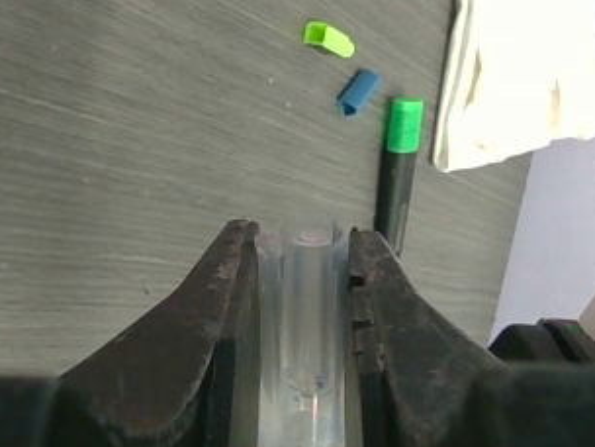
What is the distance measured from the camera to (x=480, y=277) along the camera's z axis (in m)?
0.734

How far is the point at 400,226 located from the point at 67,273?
0.873 feet

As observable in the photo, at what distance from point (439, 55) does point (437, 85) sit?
21mm

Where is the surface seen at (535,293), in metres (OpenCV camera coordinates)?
(0.223, 0.064, 0.795)

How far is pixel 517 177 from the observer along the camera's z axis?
2.523 feet

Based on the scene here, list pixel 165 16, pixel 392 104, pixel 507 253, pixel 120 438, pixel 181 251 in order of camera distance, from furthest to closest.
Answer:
pixel 507 253 → pixel 392 104 → pixel 181 251 → pixel 165 16 → pixel 120 438

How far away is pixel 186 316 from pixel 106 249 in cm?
25.5

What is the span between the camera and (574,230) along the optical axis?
2.578 feet

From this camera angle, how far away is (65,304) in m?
0.337

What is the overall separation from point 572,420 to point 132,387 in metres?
0.053

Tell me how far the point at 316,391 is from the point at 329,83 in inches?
13.58

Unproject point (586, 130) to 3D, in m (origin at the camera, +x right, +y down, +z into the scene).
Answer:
(0.252, -0.081, 0.728)

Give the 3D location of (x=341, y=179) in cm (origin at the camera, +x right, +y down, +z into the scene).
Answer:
(2.6, -2.7, 49.7)

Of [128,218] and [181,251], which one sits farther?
[181,251]

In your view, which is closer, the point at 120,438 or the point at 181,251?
the point at 120,438

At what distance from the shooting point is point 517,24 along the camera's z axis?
0.618 metres

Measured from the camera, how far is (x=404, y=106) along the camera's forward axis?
1.699ft

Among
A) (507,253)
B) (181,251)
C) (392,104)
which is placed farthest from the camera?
(507,253)

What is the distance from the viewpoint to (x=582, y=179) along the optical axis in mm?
789

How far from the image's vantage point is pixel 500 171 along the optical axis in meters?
0.724

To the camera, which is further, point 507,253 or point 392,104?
point 507,253

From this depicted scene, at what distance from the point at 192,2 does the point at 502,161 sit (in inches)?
16.76

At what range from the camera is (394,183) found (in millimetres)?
532
